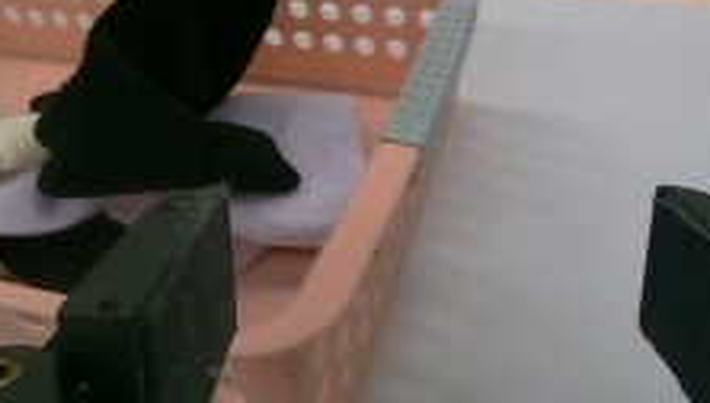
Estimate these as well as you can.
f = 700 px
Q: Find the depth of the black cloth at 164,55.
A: 26.3 cm
